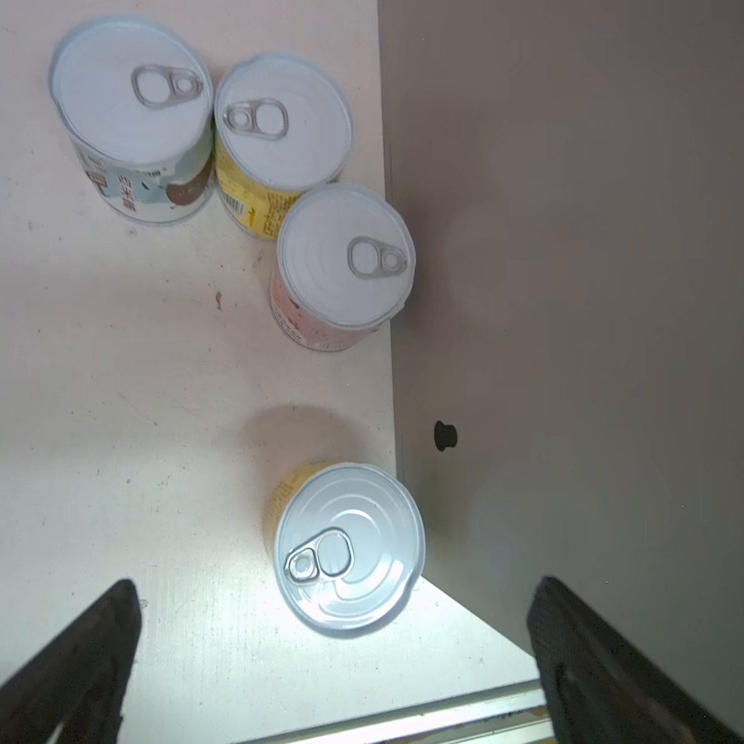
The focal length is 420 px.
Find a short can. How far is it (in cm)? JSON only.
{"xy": [127, 79], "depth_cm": 20.5}
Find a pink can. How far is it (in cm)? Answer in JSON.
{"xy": [344, 251], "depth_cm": 22.1}
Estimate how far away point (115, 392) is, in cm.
24.0
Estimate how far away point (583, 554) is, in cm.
13.9
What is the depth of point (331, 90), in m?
0.23
